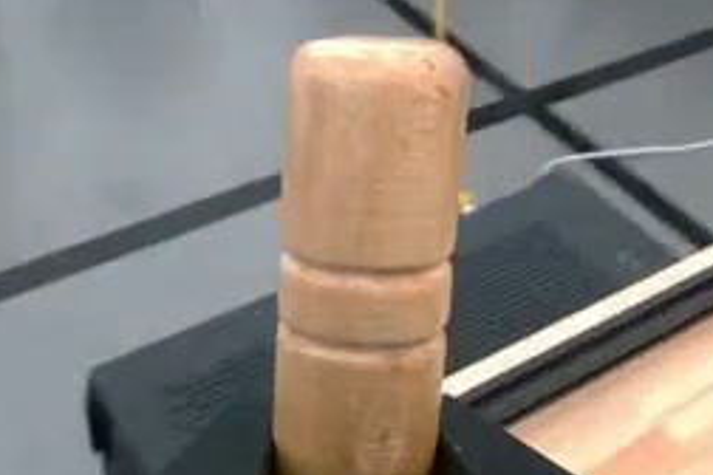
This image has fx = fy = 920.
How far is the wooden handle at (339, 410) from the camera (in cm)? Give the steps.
Real size ≈ 1.5 cm
Opposite edges: (275, 405), (436, 419)
Size in the image = √((436 − 275)² + (419 − 405)²) = 162 px
Distance from the camera = focal length × real size ÷ size in the image = 920 × 1.5 ÷ 162 = 8.5 cm
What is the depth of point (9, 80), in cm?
215.9
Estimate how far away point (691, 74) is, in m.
2.302
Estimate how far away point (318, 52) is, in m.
0.080
